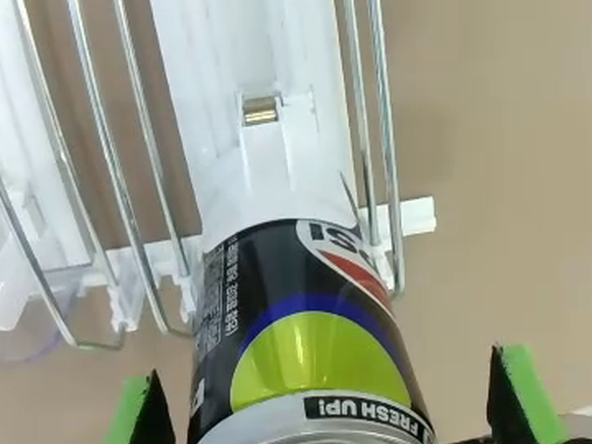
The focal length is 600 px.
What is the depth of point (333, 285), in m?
0.15
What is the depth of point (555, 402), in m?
0.33
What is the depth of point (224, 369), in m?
0.13
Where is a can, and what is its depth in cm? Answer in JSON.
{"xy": [309, 430], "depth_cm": 11.0}
